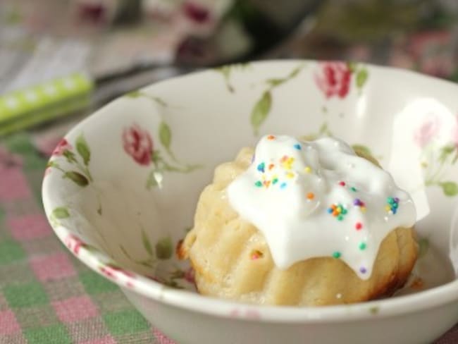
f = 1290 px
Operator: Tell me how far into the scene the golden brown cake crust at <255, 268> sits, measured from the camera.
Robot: approximately 0.41 meters
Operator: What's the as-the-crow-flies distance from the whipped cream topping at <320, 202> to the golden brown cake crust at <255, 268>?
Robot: approximately 0.03 meters
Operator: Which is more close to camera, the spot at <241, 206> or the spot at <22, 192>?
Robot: the spot at <241, 206>
